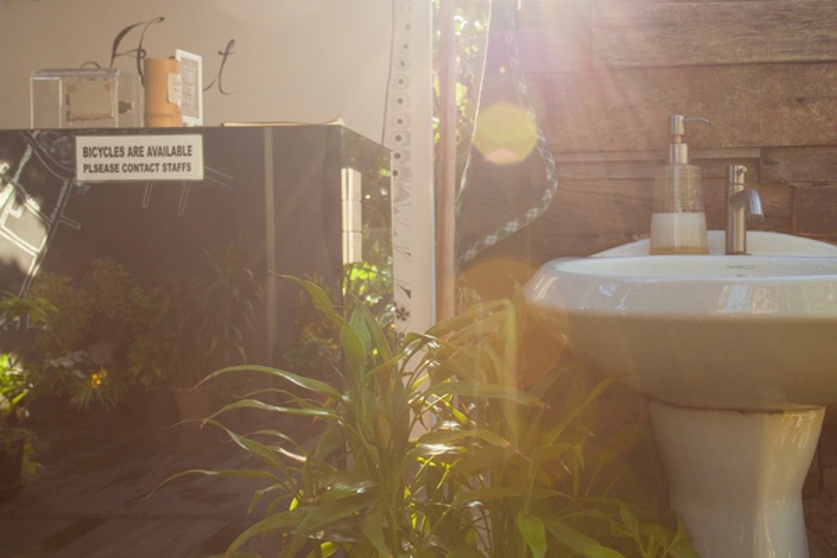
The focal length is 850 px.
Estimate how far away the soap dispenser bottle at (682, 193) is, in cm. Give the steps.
Edges: (678, 114), (677, 255)
Real size ≈ 24.2 cm
Apparent size = √((678 − 677)² + (255 − 114)²) = 141 px
Depth = focal length × real size ÷ apparent size = 850 × 24.2 ÷ 141 = 145.9 cm
